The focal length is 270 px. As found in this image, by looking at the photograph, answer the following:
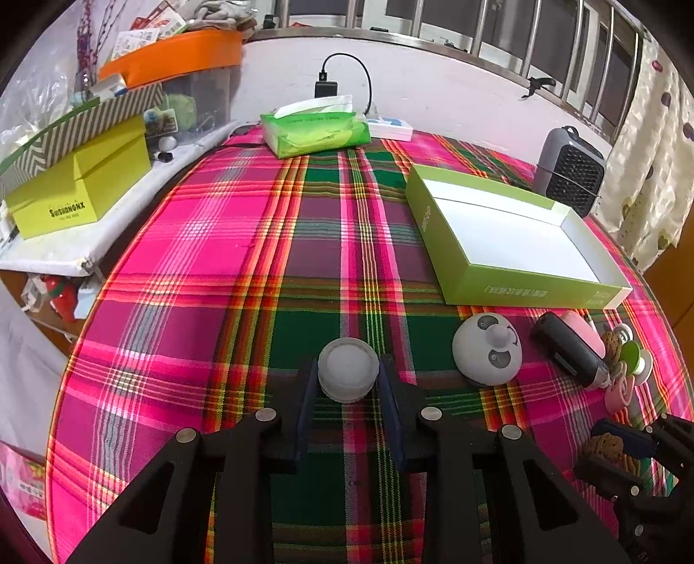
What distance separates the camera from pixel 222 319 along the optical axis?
0.142 m

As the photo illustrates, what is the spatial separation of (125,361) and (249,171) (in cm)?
23.5

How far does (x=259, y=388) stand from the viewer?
0.119 meters

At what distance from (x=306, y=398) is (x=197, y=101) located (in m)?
0.510

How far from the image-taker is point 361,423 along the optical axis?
114 mm

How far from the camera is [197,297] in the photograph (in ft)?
0.491

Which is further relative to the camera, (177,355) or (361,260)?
(361,260)

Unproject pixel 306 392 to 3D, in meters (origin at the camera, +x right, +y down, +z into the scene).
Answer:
(-0.015, 0.036, 0.093)

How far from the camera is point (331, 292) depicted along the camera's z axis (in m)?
0.163

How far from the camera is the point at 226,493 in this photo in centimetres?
4.6

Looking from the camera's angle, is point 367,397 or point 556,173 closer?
point 367,397

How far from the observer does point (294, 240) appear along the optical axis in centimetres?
19.2

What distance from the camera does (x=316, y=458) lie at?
0.333 ft

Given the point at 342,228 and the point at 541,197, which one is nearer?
the point at 342,228

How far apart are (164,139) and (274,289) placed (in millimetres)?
422

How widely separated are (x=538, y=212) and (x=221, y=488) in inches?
14.75

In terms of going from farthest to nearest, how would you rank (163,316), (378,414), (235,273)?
(235,273) > (163,316) > (378,414)

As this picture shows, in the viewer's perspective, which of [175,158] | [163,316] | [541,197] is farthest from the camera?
[175,158]

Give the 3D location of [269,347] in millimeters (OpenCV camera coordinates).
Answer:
(-41, 27, 135)

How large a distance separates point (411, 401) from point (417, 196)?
180 millimetres

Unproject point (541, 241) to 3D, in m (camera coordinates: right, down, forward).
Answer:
(0.220, -0.061, 0.239)

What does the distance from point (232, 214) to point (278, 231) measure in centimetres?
5.3

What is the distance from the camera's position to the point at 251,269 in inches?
6.66
